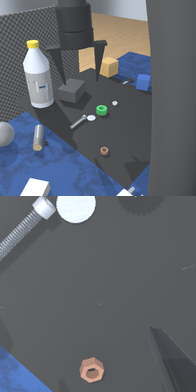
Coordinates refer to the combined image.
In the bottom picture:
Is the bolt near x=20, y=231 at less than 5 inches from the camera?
nope
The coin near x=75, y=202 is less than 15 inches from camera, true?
yep
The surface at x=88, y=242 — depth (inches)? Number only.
8.8
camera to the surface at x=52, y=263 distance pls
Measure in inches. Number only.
8.9
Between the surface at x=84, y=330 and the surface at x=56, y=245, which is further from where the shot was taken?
surface at x=84, y=330
